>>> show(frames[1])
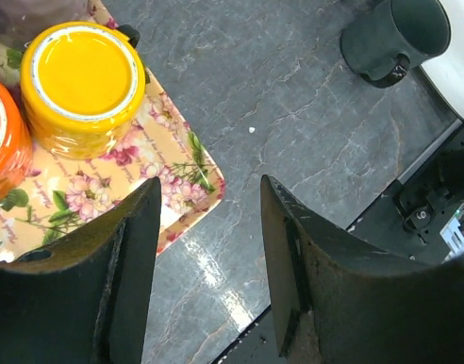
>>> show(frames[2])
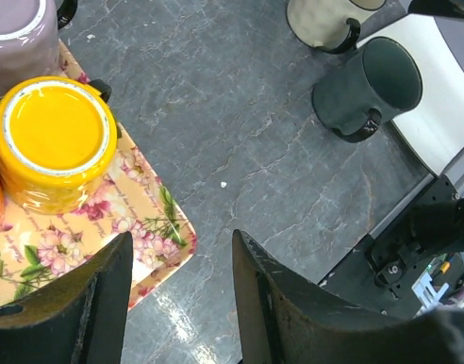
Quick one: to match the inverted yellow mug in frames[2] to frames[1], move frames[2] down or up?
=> Up.
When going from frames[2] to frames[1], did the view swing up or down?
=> Down.
